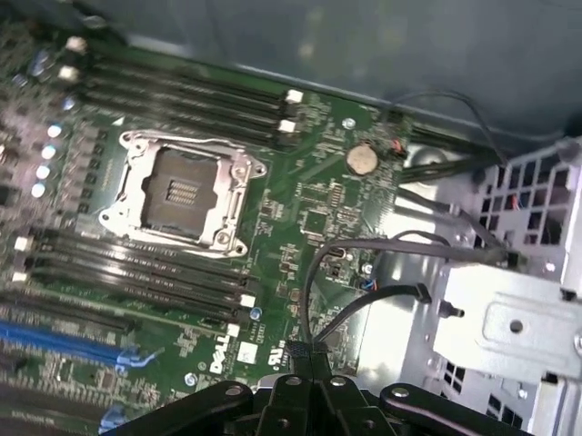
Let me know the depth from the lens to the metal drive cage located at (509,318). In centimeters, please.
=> 16.4 cm.
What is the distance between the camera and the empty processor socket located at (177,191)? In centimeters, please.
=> It's roughly 24.3 cm from the lens.
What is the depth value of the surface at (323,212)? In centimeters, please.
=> It's 24.7 cm away.
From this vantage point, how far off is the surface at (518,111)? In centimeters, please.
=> About 21.3 cm.
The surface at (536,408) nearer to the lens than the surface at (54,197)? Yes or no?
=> yes
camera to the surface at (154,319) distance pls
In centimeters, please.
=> The surface at (154,319) sits about 24.1 cm away.
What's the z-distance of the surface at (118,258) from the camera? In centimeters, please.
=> Somewhere near 24.1 cm.
